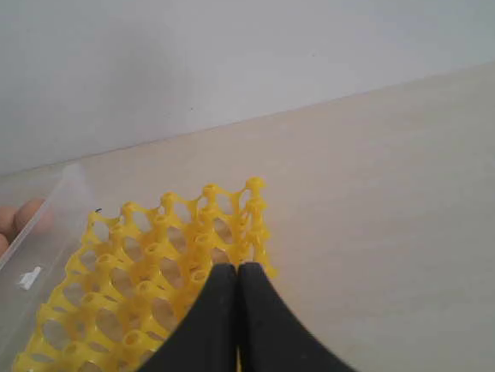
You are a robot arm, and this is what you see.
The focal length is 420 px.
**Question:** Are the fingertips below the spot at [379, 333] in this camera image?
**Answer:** no

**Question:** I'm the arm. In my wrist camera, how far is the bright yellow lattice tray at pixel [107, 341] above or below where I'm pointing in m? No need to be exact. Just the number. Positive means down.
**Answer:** 0.18

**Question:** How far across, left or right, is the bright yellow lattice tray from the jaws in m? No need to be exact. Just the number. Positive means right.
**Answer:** -0.10

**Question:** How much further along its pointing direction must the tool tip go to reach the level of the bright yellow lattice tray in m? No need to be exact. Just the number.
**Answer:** 0.18

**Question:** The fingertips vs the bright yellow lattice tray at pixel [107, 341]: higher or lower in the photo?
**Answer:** higher

